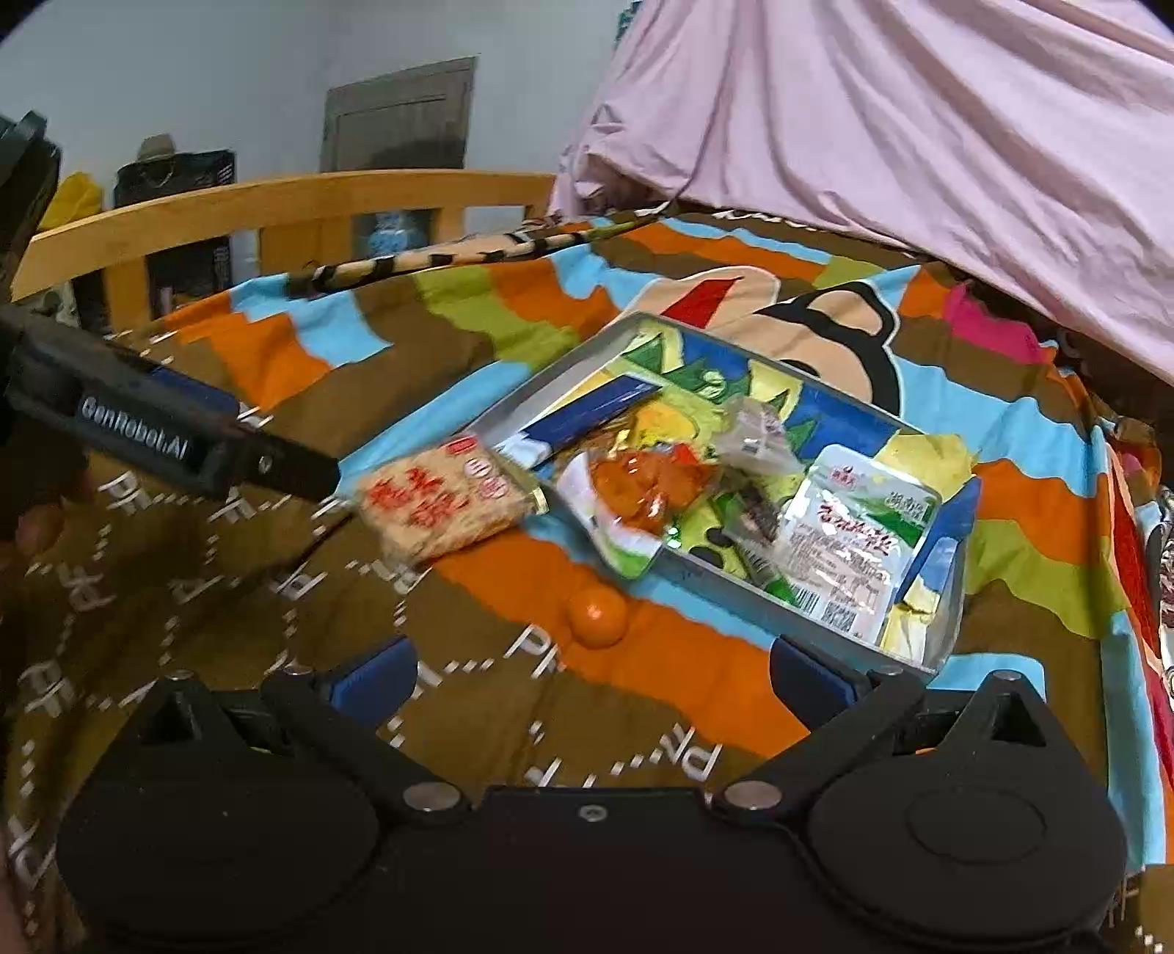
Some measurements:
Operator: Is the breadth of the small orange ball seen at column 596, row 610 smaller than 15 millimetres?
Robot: no
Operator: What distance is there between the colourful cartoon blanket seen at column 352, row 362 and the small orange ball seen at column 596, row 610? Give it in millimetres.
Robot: 273 millimetres
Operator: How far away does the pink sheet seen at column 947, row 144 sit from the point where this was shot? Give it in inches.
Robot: 19.3 inches
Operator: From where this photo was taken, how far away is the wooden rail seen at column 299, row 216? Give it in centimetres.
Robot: 49.5 centimetres
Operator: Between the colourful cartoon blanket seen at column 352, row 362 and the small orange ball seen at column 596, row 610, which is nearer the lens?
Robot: the small orange ball
